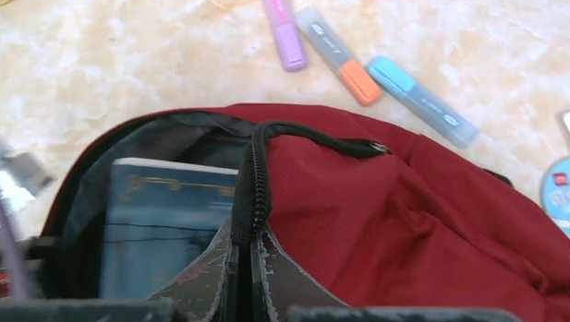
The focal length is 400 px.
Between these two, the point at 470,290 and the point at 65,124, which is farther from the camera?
the point at 65,124

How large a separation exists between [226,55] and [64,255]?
25.1 centimetres

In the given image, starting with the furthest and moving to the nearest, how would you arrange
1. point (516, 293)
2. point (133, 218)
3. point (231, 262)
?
point (516, 293) → point (133, 218) → point (231, 262)

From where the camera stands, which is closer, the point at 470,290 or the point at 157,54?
the point at 470,290

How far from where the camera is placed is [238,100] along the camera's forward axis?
0.404 meters

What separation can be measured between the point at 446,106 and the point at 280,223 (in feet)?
0.651

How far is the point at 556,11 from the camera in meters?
0.417

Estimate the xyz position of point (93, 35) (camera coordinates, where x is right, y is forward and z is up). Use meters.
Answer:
(-0.209, 0.422, 0.137)

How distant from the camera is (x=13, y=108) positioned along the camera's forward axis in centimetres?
40.7

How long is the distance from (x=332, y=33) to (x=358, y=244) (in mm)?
210

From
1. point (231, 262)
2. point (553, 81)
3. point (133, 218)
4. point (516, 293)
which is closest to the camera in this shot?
point (231, 262)

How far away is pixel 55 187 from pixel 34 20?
7.66 inches

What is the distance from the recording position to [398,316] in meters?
0.033

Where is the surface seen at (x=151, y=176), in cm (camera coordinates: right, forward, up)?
(-8.3, 24.2, -1.0)

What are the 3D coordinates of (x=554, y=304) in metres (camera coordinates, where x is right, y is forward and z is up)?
(0.208, 0.318, -0.112)

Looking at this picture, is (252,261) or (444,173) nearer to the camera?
(252,261)

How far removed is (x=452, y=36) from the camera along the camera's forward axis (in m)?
0.413

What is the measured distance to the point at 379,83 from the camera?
40.0 cm

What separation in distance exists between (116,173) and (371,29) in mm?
297

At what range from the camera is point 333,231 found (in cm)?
31.8

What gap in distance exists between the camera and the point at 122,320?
0.031 meters

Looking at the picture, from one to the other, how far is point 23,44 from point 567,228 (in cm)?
57.7

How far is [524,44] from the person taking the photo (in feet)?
1.345
